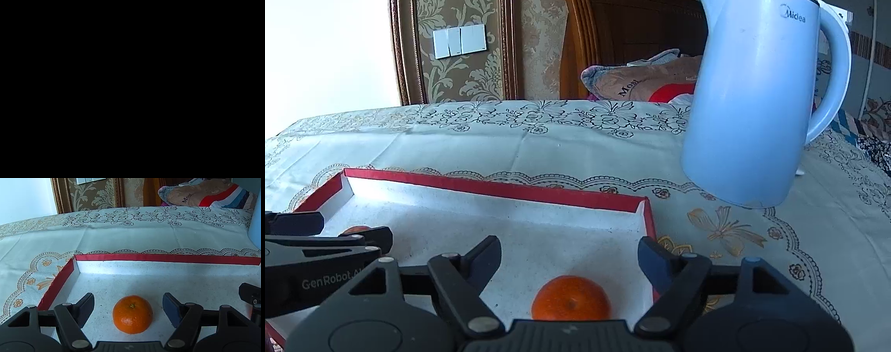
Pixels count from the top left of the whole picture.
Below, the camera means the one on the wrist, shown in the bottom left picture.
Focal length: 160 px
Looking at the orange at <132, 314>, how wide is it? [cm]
Best guess: 4.3 cm.

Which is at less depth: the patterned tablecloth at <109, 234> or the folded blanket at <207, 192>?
The patterned tablecloth is nearer the lens.

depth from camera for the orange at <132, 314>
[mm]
It's 155 mm away.

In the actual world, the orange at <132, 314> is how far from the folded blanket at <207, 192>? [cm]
roughly 115.0 cm

